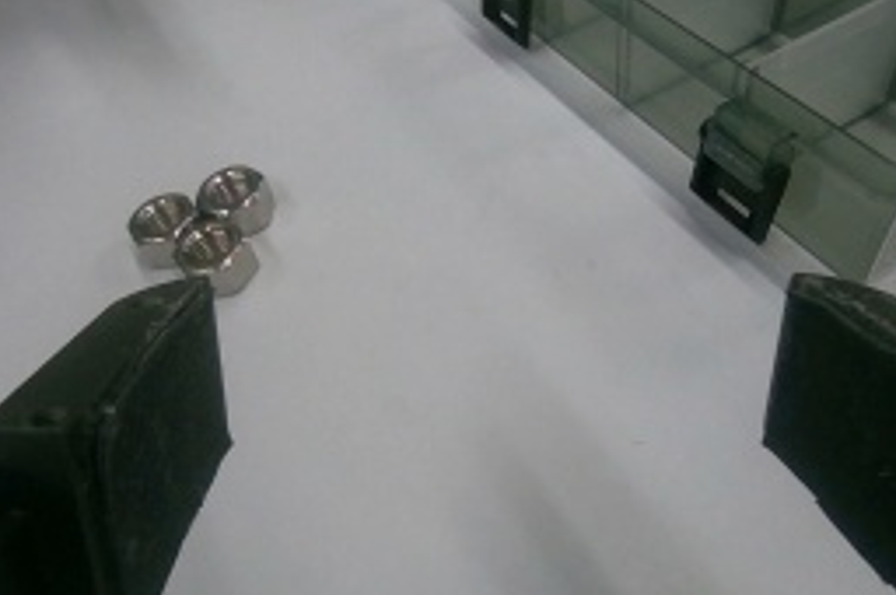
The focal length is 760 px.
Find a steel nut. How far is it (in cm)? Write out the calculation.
Position in the image: (215, 253)
Endpoints: (186, 226), (245, 286)
Size in pixels = sqrt((245 - 186)**2 + (286 - 226)**2) = 84 px
Actual size ~ 2.6 cm
Depth = focal length * actual size / size in pixels = 760 * 2.6 / 84 = 23.5 cm
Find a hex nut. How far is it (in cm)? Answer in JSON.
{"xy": [159, 218], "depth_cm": 23.2}
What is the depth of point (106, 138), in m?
0.281
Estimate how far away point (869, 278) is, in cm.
18.8
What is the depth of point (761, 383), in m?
0.180
